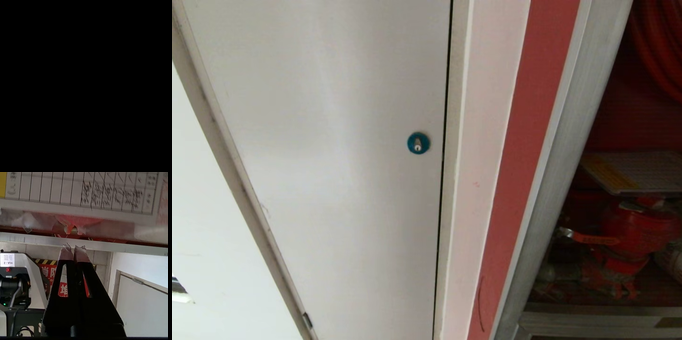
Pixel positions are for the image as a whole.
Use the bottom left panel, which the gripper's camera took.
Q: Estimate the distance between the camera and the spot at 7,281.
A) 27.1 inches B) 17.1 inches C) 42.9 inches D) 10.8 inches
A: C
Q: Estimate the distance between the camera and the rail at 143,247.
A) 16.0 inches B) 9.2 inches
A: A
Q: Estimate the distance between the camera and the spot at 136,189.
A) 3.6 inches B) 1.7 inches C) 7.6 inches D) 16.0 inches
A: C
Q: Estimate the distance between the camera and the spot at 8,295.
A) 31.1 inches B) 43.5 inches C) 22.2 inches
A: B
